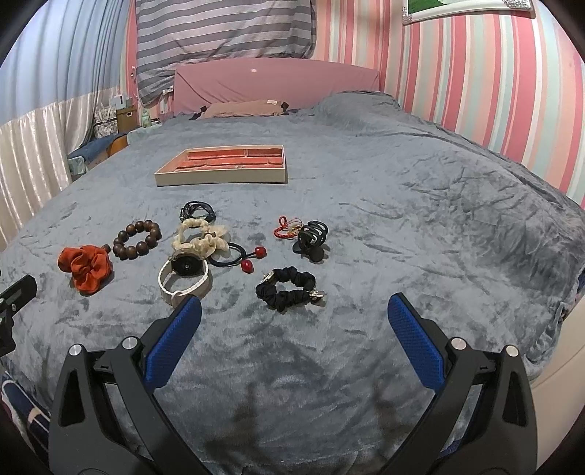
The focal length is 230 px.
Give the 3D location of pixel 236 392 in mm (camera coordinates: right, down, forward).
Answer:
(-49, 141, 159)

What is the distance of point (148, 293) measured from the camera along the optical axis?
0.231m

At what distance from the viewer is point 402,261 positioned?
1.036 ft

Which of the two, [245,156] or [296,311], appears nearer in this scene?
[296,311]

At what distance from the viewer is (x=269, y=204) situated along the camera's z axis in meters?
0.432

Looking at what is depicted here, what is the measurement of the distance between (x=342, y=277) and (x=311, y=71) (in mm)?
2093

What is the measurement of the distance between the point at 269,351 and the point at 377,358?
10.9 centimetres

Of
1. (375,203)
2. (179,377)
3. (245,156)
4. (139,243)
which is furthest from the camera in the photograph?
(245,156)

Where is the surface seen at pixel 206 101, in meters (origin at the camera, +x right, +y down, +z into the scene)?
(-0.802, -1.223, 1.735)

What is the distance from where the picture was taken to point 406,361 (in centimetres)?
18.5

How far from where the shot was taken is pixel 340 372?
18.3 cm

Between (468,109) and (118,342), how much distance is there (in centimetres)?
161.1

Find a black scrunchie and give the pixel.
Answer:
(287, 289)

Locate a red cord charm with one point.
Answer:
[287,227]

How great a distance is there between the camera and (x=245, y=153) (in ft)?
2.298

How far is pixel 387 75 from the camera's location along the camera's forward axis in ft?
5.337

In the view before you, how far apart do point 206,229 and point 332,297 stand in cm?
20.4

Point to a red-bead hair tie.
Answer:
(243,258)

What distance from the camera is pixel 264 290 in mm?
247

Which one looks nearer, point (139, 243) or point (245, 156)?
point (139, 243)
